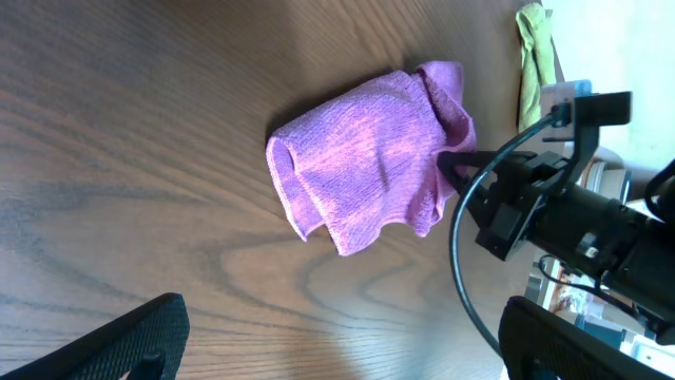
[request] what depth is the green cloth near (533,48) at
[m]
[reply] Around 0.596 m.
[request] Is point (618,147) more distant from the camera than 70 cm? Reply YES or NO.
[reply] YES.
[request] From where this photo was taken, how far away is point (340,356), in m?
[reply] Somewhere near 0.383 m.
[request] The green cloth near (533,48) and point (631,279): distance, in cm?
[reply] Somewhere around 51.5 cm.
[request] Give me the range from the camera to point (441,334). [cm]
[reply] Approximately 57.4 cm.
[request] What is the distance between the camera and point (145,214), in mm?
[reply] Depth: 213 mm.
